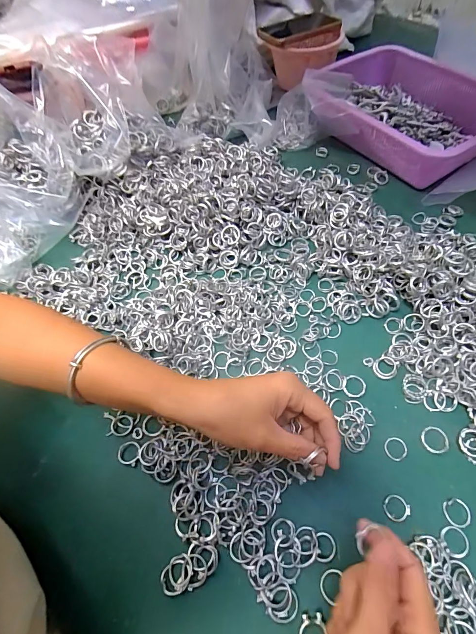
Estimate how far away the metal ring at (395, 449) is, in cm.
30.2
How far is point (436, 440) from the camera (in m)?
0.302
